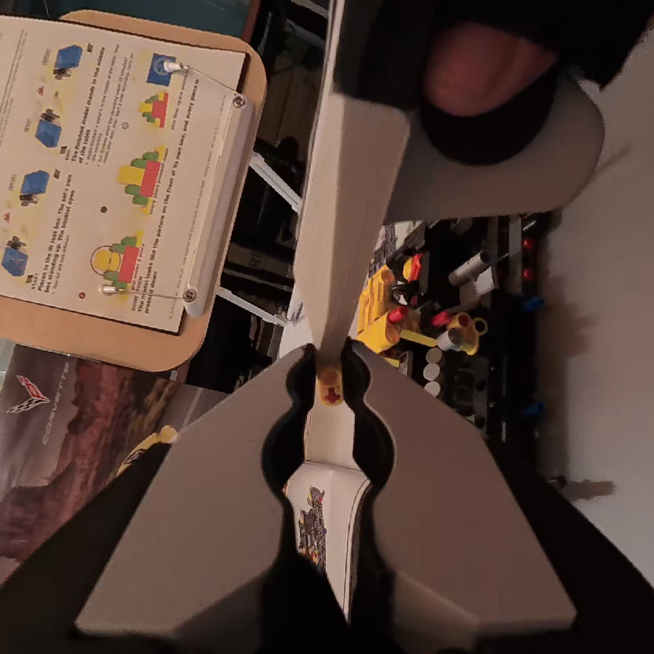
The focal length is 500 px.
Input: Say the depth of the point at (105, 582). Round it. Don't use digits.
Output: Seven centimetres.
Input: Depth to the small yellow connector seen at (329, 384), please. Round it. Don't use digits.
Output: Fourteen centimetres.
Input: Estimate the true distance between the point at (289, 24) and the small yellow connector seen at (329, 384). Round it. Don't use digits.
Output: Two hundred forty-four centimetres.
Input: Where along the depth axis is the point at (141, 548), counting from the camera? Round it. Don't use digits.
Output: Seven centimetres.
